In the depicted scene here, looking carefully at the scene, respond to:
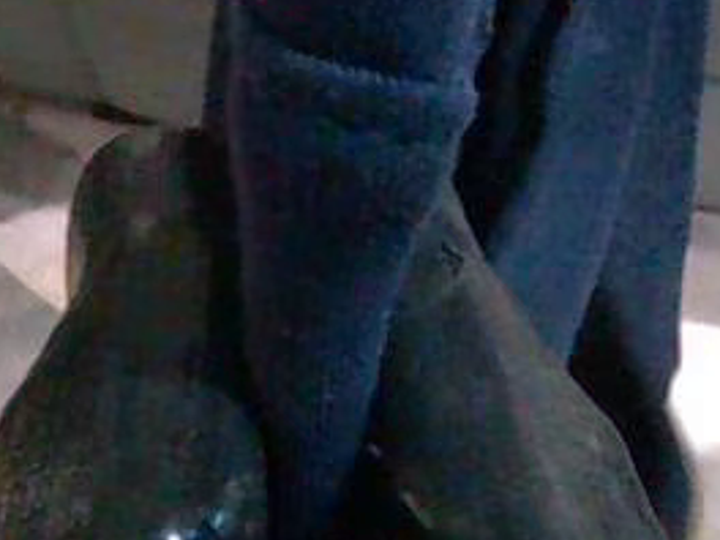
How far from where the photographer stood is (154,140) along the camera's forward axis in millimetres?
80

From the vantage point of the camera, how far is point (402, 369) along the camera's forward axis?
0.217 ft

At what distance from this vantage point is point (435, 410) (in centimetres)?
6.4

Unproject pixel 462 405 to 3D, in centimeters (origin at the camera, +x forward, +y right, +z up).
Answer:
(6.4, 0.5, -0.7)

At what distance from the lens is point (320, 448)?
64mm

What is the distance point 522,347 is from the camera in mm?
69

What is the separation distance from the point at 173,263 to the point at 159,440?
0.013 meters

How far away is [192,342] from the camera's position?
0.063 metres

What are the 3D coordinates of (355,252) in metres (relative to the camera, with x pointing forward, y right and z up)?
(0.060, 0.000, 0.001)

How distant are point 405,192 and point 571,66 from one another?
48mm

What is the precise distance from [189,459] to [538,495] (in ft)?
0.059

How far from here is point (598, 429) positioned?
0.221ft

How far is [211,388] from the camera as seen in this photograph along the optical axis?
0.062m

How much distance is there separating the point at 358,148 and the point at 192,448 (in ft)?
0.059

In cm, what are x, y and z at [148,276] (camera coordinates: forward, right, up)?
(6.7, -1.3, 0.0)

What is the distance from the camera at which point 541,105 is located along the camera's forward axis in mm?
103
